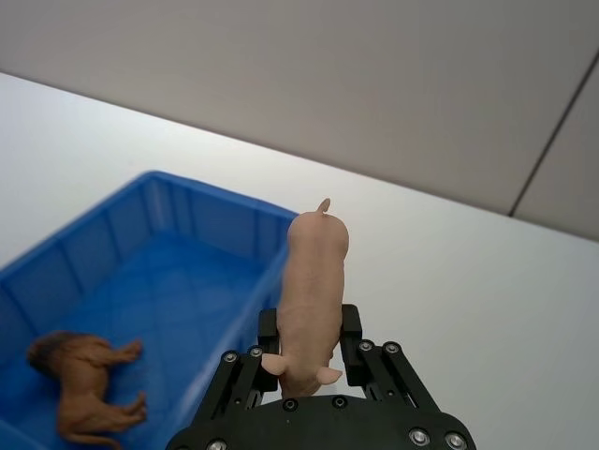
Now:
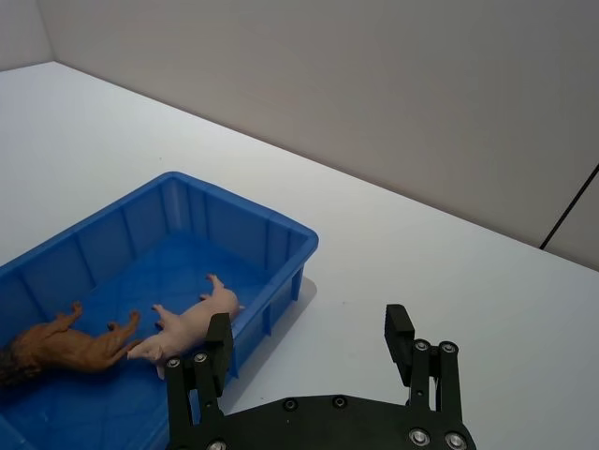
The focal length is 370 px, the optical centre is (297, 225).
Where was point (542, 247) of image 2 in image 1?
[511, 214]
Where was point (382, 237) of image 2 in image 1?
[364, 220]
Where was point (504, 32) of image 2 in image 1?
[462, 14]
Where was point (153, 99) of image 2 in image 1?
[116, 104]
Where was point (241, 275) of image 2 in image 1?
[233, 268]
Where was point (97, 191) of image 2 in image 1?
[70, 200]
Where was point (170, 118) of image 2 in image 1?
[136, 121]
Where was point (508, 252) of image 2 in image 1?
[482, 223]
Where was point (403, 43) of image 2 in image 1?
[368, 30]
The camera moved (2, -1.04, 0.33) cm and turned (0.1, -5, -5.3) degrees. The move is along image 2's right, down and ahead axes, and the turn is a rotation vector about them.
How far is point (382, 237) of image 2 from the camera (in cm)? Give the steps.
Same point in image 1: (364, 220)
Lens distortion: small
Without the rotation = (364, 220) rotated by (-0.1, 5, 5.3) degrees = (398, 228)
Shift in x = 398 − 382 = 16 px
Pixels from centre = 398 − 297 = 101 px
Depth = (focal length × move right − pixels from centre × move ahead) ÷ shift = (370 × 2 − 101 × 0.33) ÷ 16 = (740 − 33.33) ÷ 16 = 706.67 ÷ 16 = 44.2 cm
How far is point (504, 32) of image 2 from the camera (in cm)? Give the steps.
Same point in image 1: (462, 14)
Lens distortion: small
Without the rotation = (462, 14) rotated by (-0.1, 5, 5.3) degrees = (522, 23)
Shift in x = 522 − 504 = 18 px
Pixels from centre = 522 − 297 = 225 px
Depth = (focal length × move right − pixels from centre × move ahead) ÷ shift = (370 × 2 − 225 × 0.33) ÷ 18 = (740 − 74.25) ÷ 18 = 665.75 ÷ 18 = 37.0 cm
